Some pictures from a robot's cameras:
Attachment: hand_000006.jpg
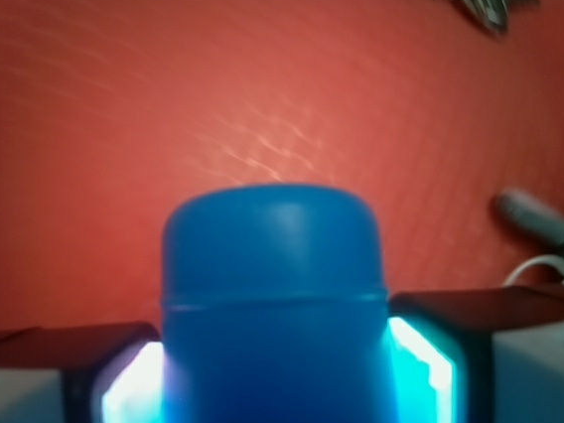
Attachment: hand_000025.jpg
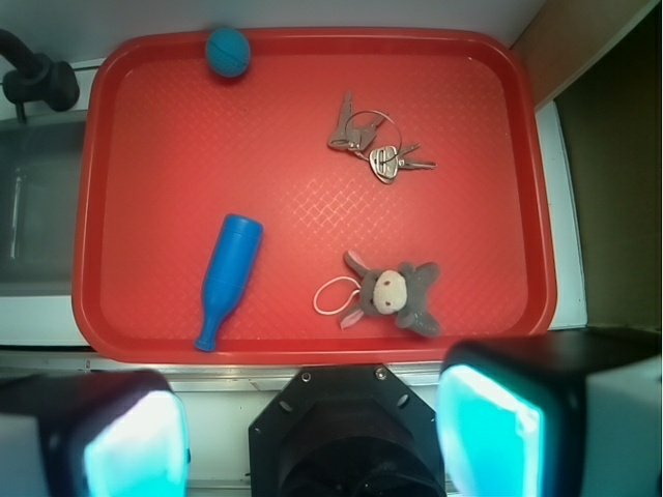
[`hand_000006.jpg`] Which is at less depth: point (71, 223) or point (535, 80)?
point (71, 223)
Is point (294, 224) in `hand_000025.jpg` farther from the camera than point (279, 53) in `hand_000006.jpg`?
Yes.
